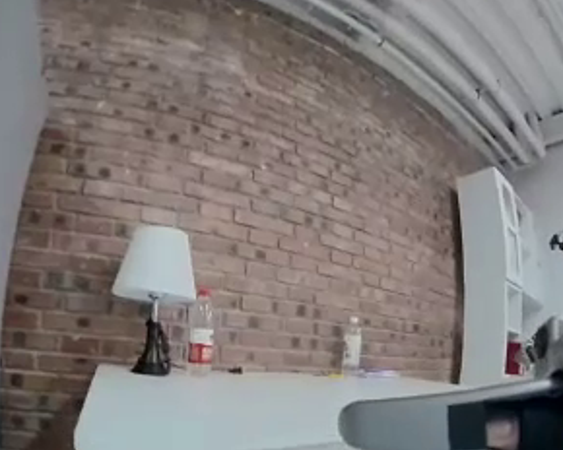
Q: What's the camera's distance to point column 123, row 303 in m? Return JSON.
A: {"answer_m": 0.73}
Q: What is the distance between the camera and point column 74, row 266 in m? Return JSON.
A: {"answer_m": 0.69}
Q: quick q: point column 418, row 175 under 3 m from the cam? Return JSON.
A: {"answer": true}
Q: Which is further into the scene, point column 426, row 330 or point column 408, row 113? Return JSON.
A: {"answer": "point column 408, row 113"}
